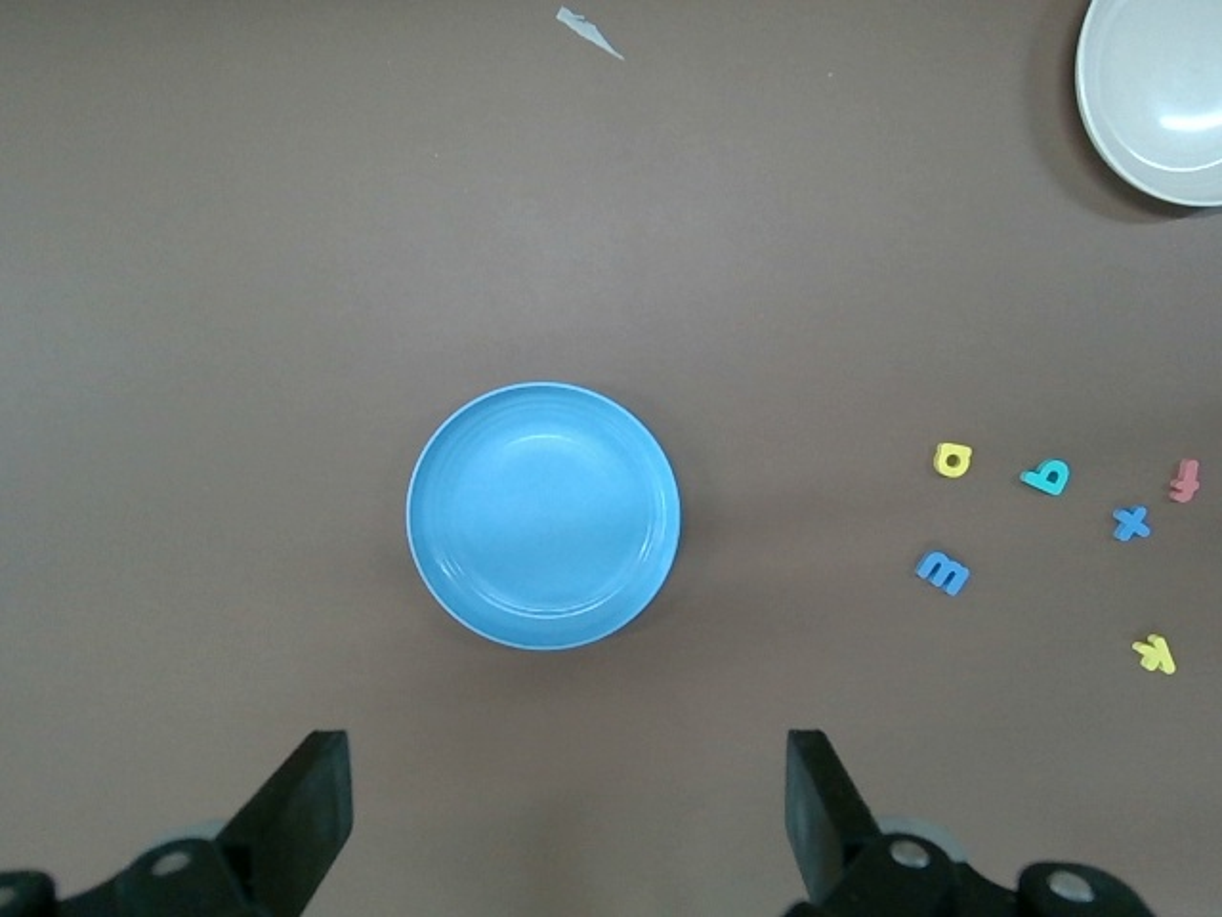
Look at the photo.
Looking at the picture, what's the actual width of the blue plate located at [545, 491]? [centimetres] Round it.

Somewhere near 20 cm.

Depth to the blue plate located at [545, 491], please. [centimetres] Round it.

Somewhere near 55 cm.

